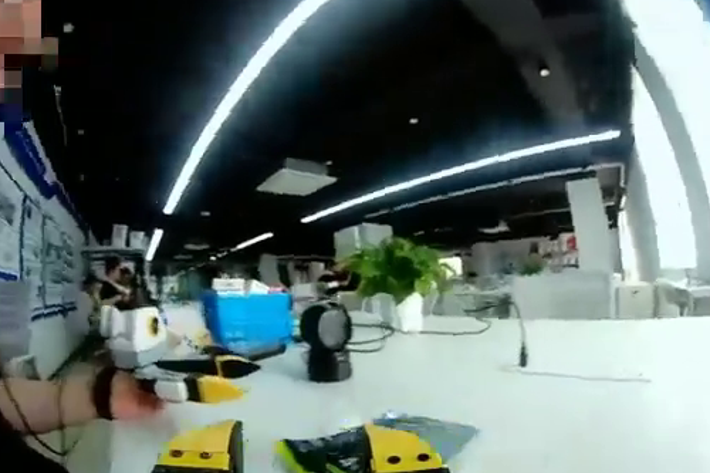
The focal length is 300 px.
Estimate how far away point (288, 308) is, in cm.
87.6
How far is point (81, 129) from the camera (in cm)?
240.1
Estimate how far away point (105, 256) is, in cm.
477.8
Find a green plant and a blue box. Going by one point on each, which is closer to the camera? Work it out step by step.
Green plant: pixel (399, 267), depth ≈ 90.6 cm
Blue box: pixel (242, 321), depth ≈ 77.0 cm
Compare the depths: 77.0 < 90.6
Answer: blue box
